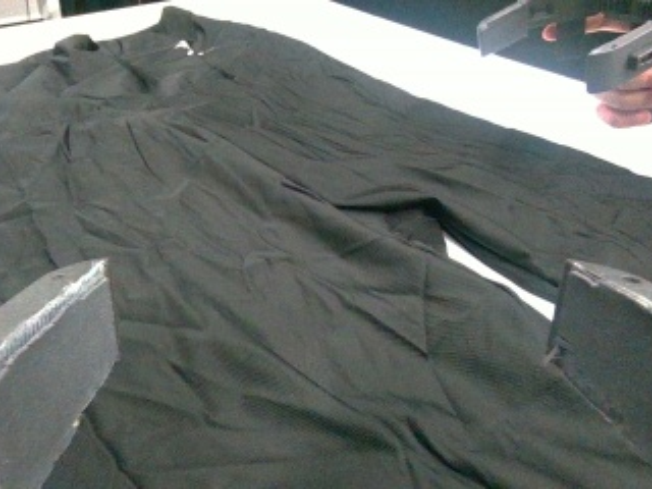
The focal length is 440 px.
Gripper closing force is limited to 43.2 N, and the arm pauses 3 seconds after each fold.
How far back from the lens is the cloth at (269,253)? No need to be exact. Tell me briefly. Roughly 212 millimeters.
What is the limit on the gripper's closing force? 43.2 N
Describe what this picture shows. A wrinkled dark garment with a long sleeve or leg lies spread on a white surface between two gripper jaws, with a hand and another gripper at the upper right.
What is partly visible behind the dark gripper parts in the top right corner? Fingers of a person's hand
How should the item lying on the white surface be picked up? Pinch a fold or edge of the fabric gently and lift it slowly so it doesn't snag.
